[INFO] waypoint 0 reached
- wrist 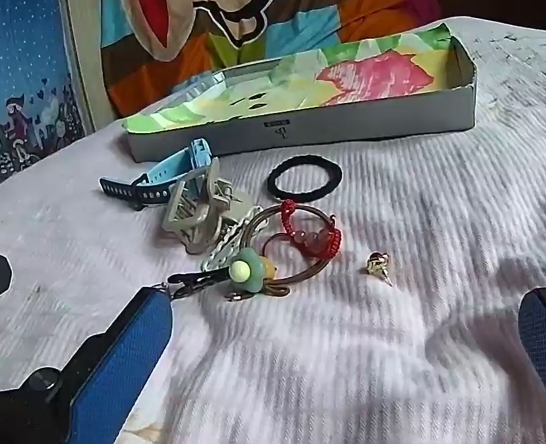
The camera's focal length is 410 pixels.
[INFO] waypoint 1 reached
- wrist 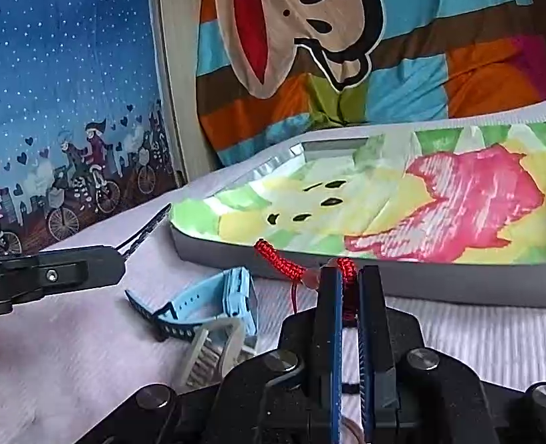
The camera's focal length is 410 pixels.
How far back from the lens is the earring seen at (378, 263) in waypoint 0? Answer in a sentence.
Measured from the camera, the earring seen at (378, 263) in waypoint 0 is 8.3 in away.
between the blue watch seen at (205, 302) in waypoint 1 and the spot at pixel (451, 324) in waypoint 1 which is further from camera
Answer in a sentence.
Of the blue watch seen at (205, 302) in waypoint 1 and the spot at pixel (451, 324) in waypoint 1, the more remote from the camera is the blue watch seen at (205, 302) in waypoint 1.
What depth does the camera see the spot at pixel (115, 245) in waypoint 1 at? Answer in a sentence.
The spot at pixel (115, 245) in waypoint 1 is at a depth of 15.0 in.
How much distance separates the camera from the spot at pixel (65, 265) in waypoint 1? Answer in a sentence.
Along the camera's viewing axis, the spot at pixel (65, 265) in waypoint 1 is 6.6 in out.
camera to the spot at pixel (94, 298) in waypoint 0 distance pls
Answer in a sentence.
The picture puts the spot at pixel (94, 298) in waypoint 0 at a depth of 9.2 in.
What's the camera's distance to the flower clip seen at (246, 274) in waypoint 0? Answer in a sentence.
Measured from the camera, the flower clip seen at (246, 274) in waypoint 0 is 8.7 in away.
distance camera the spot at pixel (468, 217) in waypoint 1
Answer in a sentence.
Looking through the camera, the spot at pixel (468, 217) in waypoint 1 is about 12.6 in away.
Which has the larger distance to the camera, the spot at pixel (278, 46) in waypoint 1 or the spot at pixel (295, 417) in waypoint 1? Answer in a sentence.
Of the spot at pixel (278, 46) in waypoint 1 and the spot at pixel (295, 417) in waypoint 1, the more remote from the camera is the spot at pixel (278, 46) in waypoint 1.
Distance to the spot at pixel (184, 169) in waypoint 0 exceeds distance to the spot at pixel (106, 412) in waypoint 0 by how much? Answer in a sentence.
The depth offset of the spot at pixel (184, 169) in waypoint 0 relative to the spot at pixel (106, 412) in waypoint 0 is 11.1 in.
